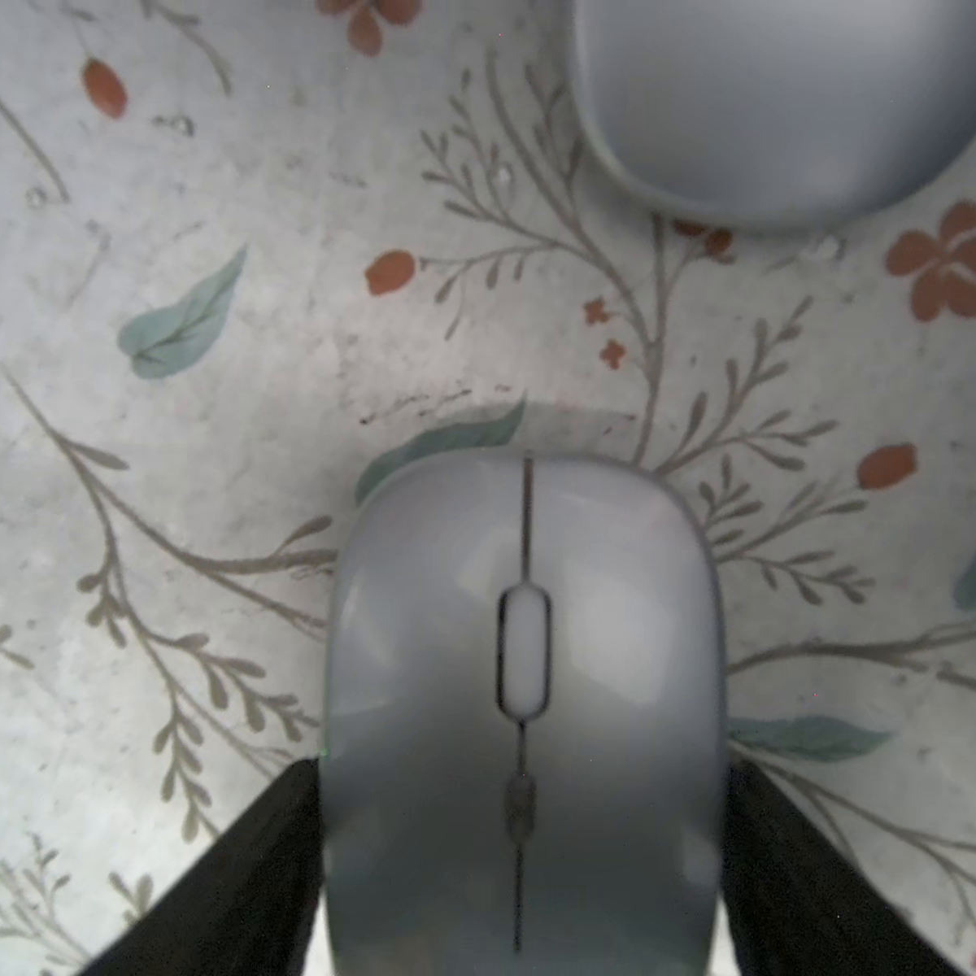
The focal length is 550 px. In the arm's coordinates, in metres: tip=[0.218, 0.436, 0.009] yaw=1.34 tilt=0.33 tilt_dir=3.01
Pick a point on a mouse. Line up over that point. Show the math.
Mouse: at (760, 113)
Going straight down, the gripper lands at: (535, 792)
Offset right in the image ~ 0.029 m
Offset up in the image ~ 0.097 m
Image right, in the arm's axes = (cos(yaw), sin(yaw)) = (cos(1.34), sin(1.34)) = (0.229, 0.973)
Image up, in the arm's axes = (-sin(yaw), cos(yaw)) = (-0.973, 0.229)
Move = offset right * image right + offset up * image up = 0.029 * (0.229, 0.973) + 0.097 * (-0.973, 0.229) = (-0.088, 0.050) m
New position = tip + move = (0.218, 0.436) + (-0.088, 0.050) = (0.130, 0.486) m
Distance to move = sqrt((-0.088)**2 + 0.050**2) = 0.101 m
Lined up before moving (within 0.02 m)? 0.101 >= 0.02, so no
